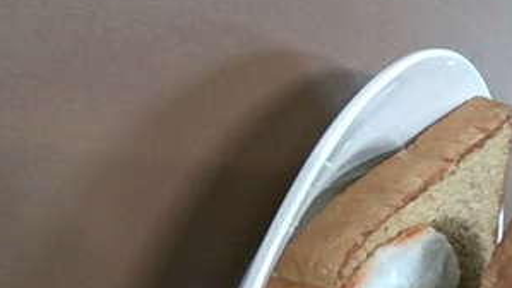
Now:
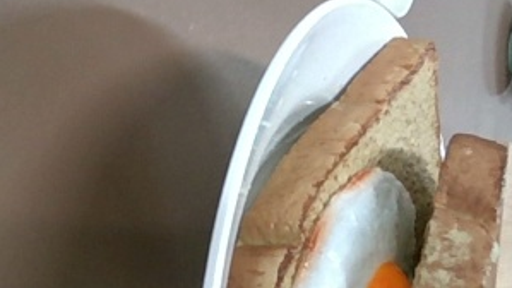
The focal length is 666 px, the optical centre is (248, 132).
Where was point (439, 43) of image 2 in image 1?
out of view
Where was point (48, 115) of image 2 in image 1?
out of view
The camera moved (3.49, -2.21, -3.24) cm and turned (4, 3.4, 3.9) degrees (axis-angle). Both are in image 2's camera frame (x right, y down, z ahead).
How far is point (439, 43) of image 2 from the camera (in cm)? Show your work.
In image 1: out of view, so can't triangulate
Estimated depth: about 52.7 cm
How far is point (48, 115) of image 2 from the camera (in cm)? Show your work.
In image 1: out of view, so can't triangulate
Estimated depth: about 19.1 cm
